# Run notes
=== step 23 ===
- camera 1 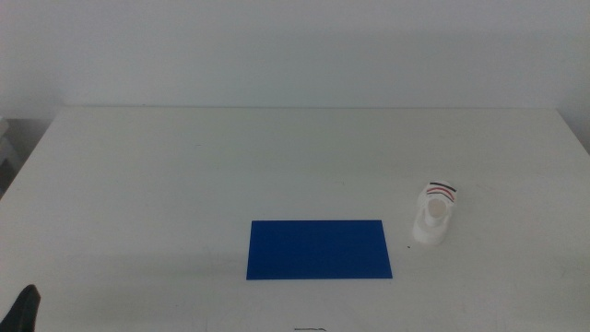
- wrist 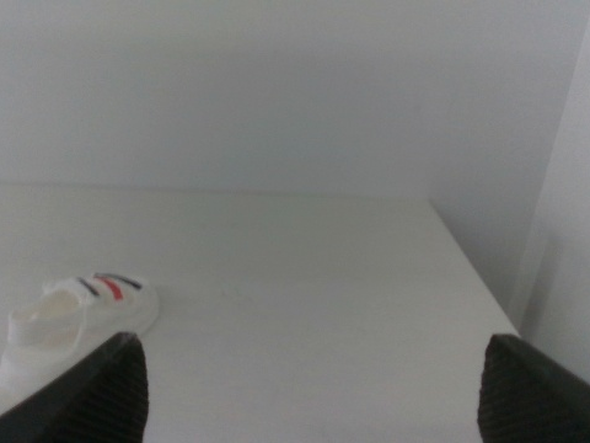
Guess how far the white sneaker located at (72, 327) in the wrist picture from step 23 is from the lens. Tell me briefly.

Somewhere near 377 mm.

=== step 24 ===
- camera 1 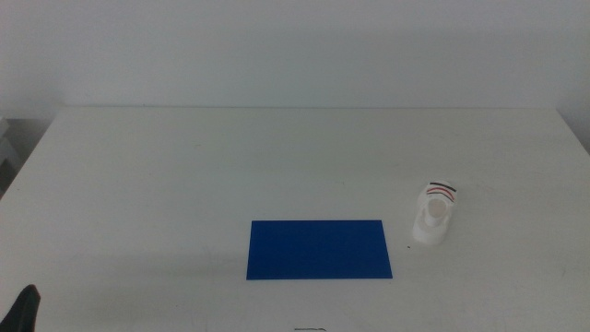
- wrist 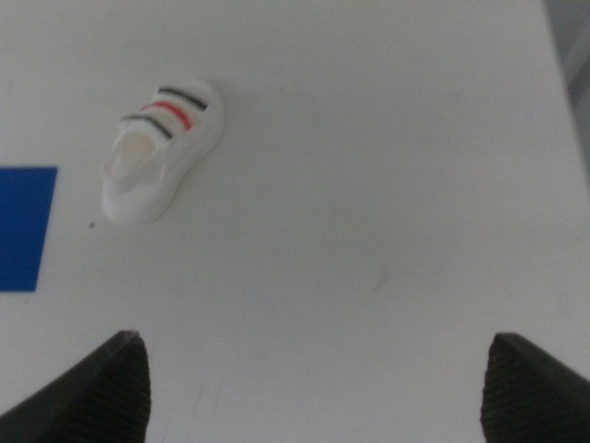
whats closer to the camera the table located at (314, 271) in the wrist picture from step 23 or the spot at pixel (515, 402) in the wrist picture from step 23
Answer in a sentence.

That would be the spot at pixel (515, 402) in the wrist picture from step 23.

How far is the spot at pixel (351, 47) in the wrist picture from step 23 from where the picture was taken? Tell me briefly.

Roughly 607 mm from the viewpoint.

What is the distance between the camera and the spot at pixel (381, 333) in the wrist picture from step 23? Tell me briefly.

Roughly 429 mm from the viewpoint.

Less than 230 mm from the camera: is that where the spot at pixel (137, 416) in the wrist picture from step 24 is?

yep

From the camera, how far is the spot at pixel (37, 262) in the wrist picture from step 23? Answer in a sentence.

The depth is 481 mm.

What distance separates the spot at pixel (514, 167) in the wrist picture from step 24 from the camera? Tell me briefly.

Maybe 432 mm.

